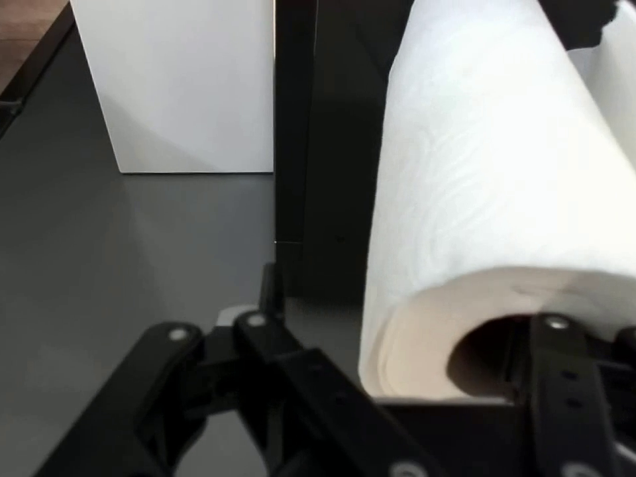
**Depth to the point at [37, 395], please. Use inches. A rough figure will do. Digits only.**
21

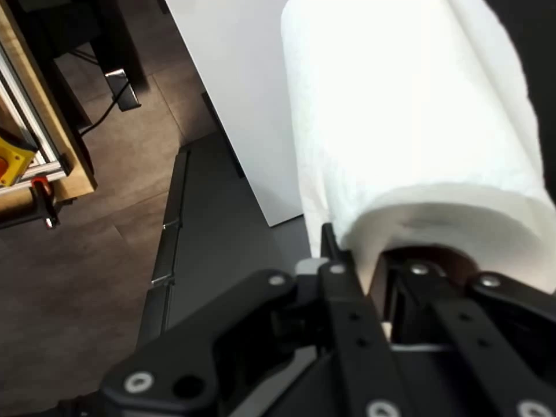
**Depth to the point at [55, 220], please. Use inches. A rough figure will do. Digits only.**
34

